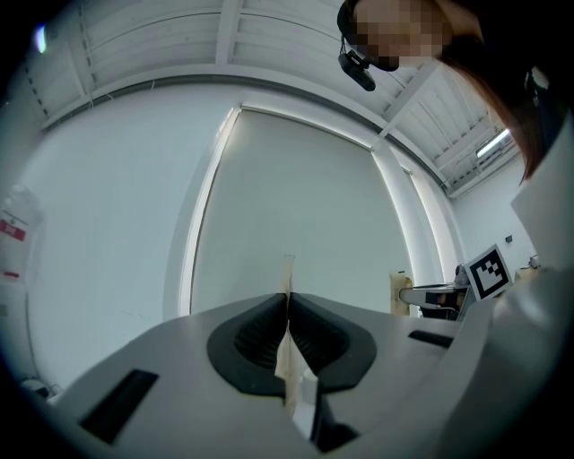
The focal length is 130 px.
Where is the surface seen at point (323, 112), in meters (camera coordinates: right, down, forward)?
(0.361, -1.155, 1.075)

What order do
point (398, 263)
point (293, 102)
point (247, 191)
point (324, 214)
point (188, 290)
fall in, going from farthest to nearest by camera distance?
point (293, 102) → point (398, 263) → point (324, 214) → point (247, 191) → point (188, 290)

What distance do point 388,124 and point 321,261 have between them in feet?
6.208

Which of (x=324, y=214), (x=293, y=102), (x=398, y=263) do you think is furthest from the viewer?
(x=293, y=102)

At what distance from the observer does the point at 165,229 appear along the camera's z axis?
353mm

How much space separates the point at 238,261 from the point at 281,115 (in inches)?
52.74

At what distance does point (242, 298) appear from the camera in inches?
19.38

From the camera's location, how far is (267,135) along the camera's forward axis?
0.915 metres

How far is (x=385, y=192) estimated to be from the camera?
118.2 cm

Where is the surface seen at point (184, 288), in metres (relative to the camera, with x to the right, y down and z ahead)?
(-0.377, 0.220, 0.405)

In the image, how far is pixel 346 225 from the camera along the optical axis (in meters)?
0.814

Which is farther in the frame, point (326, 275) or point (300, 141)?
point (300, 141)

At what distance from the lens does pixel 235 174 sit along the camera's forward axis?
698 millimetres

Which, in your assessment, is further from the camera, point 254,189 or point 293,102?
point 293,102

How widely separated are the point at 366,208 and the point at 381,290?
60.0 centimetres

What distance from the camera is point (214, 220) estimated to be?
0.573 meters

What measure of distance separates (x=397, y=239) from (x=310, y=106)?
1.466 m

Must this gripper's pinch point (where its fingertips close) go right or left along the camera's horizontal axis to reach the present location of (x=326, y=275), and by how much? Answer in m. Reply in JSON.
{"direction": "right", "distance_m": 0.194}

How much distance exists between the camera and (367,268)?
2.457 feet

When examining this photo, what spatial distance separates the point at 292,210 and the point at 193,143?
23.87 inches

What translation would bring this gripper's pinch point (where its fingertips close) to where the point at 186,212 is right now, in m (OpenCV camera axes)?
(-0.377, -0.115, 0.319)

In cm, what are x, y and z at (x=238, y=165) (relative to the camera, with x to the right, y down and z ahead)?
(-28.5, -37.2, 72.7)

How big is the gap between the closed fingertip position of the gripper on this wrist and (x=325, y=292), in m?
0.589

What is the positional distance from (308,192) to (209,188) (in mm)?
558

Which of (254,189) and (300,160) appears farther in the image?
(300,160)

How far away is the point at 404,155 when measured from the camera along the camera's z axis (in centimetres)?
147.6

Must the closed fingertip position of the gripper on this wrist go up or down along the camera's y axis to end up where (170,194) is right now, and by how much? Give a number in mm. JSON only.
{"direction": "up", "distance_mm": 180}
